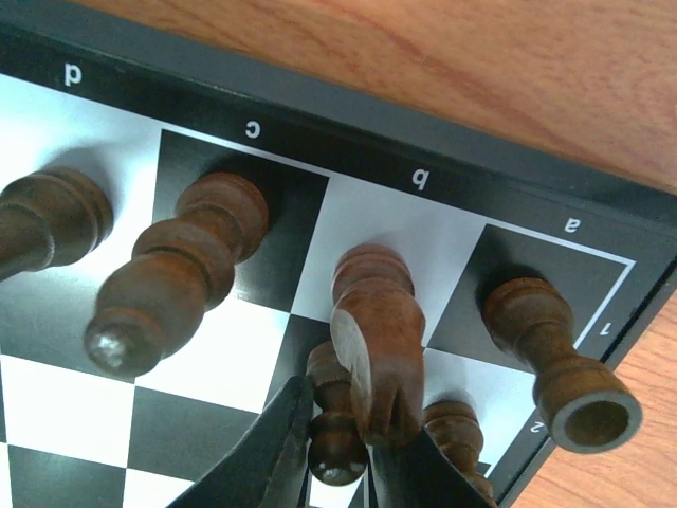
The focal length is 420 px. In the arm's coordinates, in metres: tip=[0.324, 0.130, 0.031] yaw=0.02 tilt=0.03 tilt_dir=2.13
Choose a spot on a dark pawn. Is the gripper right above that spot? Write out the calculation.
Dark pawn: at (339, 429)
Where the gripper would land: (343, 400)
Offset right in the image ≈ -0.001 m
Offset up in the image ≈ 0.007 m, after correcting for the viewing angle (in raw pixels, the point is below the landing spot)
Image right, in the arm's axes = (cos(yaw), sin(yaw)) = (cos(0.02), sin(0.02)) = (1.000, 0.020)
Image up, in the arm's axes = (-sin(yaw), cos(yaw)) = (-0.020, 1.000)
Move = offset right × image right + offset up × image up = -0.001 × (1.000, 0.020) + 0.007 × (-0.020, 1.000) = (-0.001, 0.007) m
New position = tip + move = (0.324, 0.130) + (-0.001, 0.007) = (0.323, 0.137) m
Distance to move = √((-0.001)² + 0.007²) = 0.007 m
Lined up (within 0.02 m)? 0.007 < 0.02, so yes
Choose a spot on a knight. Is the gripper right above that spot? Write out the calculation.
Knight: at (376, 340)
Where the gripper would land: (343, 400)
Offset right in the image ≈ 0.005 m
Offset up in the image ≈ 0.036 m
Image right, in the arm's axes = (cos(yaw), sin(yaw)) = (cos(0.02), sin(0.02)) = (1.000, 0.020)
Image up, in the arm's axes = (-sin(yaw), cos(yaw)) = (-0.020, 1.000)
Move = offset right × image right + offset up × image up = 0.005 × (1.000, 0.020) + 0.036 × (-0.020, 1.000) = (0.004, 0.036) m
New position = tip + move = (0.324, 0.130) + (0.004, 0.036) = (0.328, 0.166) m
Distance to move = √(0.004² + 0.036²) = 0.036 m
Lined up (within 0.02 m)? 0.036 ≥ 0.02, so no
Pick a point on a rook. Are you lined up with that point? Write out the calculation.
Rook: at (545, 355)
Where the gripper would land: (343, 400)
Offset right in the image ≈ 0.034 m
Offset up in the image ≈ 0.024 m
Image right, in the arm's axes = (cos(yaw), sin(yaw)) = (cos(0.02), sin(0.02)) = (1.000, 0.020)
Image up, in the arm's axes = (-sin(yaw), cos(yaw)) = (-0.020, 1.000)
Move = offset right × image right + offset up × image up = 0.034 × (1.000, 0.020) + 0.024 × (-0.020, 1.000) = (0.034, 0.025) m
New position = tip + move = (0.324, 0.130) + (0.034, 0.025) = (0.358, 0.155) m
Distance to move = √(0.034² + 0.025²) = 0.042 m
Lined up (within 0.02 m)? 0.042 ≥ 0.02, so no
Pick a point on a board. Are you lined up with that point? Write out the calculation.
Board: at (249, 132)
Where the gripper would land: (343, 400)
Offset right in the image ≈ -0.017 m
Offset up in the image ≈ 0.059 m
Image right, in the arm's axes = (cos(yaw), sin(yaw)) = (cos(0.02), sin(0.02)) = (1.000, 0.020)
Image up, in the arm's axes = (-sin(yaw), cos(yaw)) = (-0.020, 1.000)
Move = offset right × image right + offset up × image up = -0.017 × (1.000, 0.020) + 0.059 × (-0.020, 1.000) = (-0.018, 0.059) m
New position = tip + move = (0.324, 0.130) + (-0.018, 0.059) = (0.306, 0.189) m
Distance to move = √((-0.018)² + 0.059²) = 0.062 m
Lined up (within 0.02 m)? 0.062 ≥ 0.02, so no
